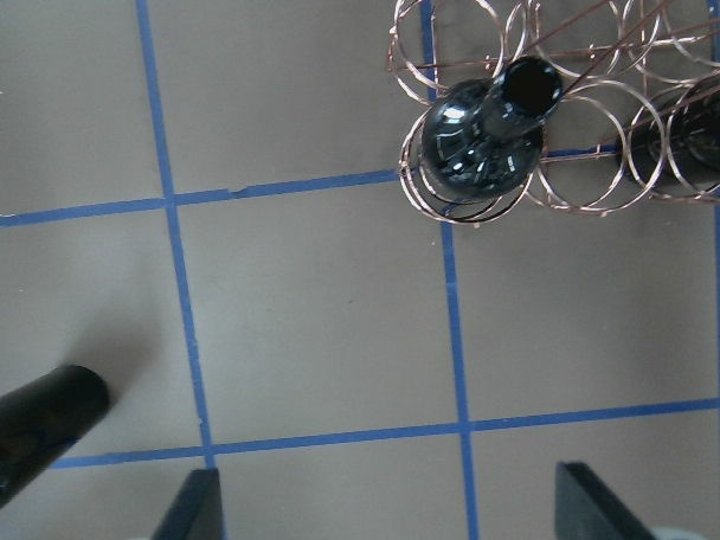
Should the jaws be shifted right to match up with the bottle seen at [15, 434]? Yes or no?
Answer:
No
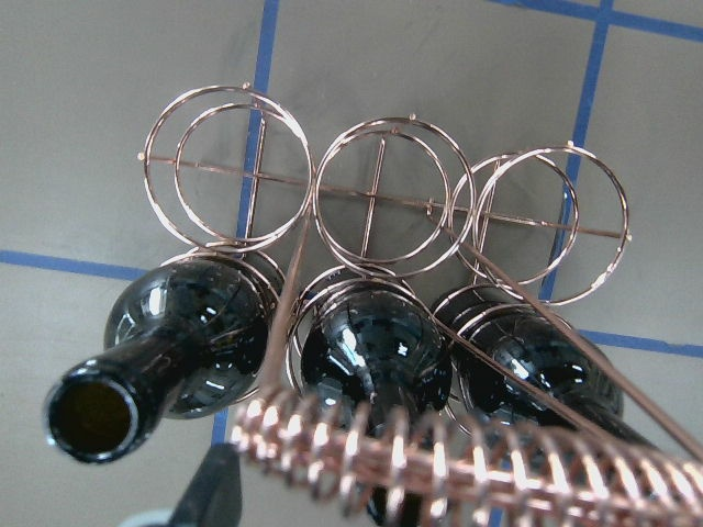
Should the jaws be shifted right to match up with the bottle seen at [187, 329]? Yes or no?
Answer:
No
